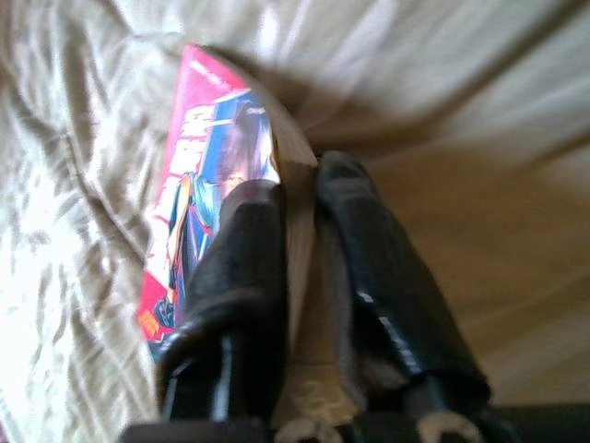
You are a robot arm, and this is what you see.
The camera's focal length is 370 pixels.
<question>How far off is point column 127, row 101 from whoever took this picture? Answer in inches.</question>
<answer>11.1</answer>
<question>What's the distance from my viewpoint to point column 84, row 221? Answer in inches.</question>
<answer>13.2</answer>
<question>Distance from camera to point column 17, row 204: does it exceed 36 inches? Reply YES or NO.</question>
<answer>NO</answer>
